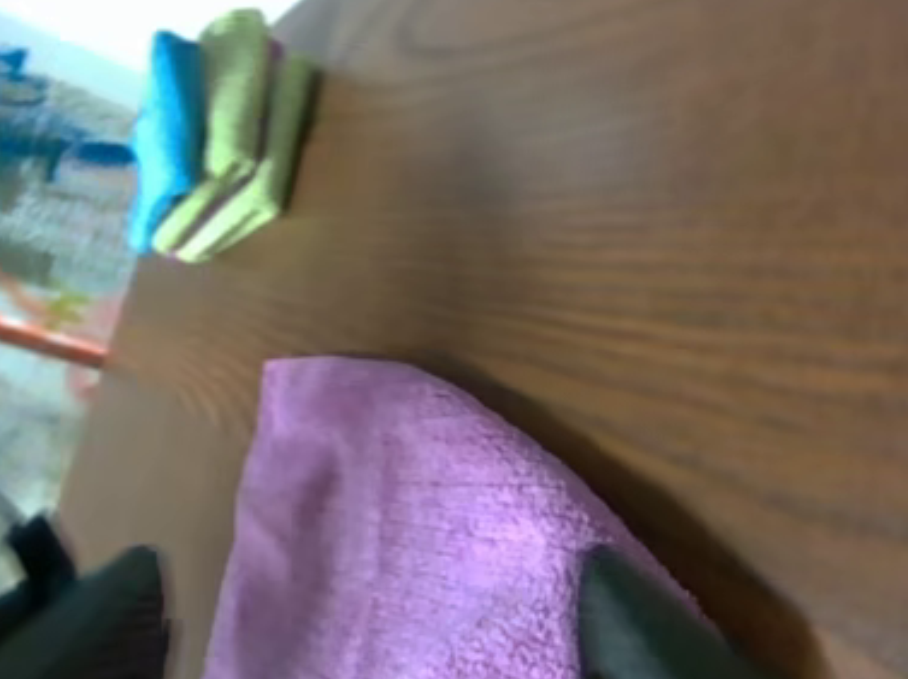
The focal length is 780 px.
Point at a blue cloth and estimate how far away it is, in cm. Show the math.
Pixel: (167, 131)
Endpoints: (164, 216), (173, 33)
Apparent size = √((173 − 164)² + (216 − 33)²) = 183 px
True size ≈ 12.6 cm
Depth = focal length × true size ÷ apparent size = 780 × 12.6 ÷ 183 = 53.7 cm
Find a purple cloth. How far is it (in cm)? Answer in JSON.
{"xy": [420, 526], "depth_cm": 26.6}
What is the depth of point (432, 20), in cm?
40.5
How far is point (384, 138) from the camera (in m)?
0.411
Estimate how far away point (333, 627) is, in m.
0.301
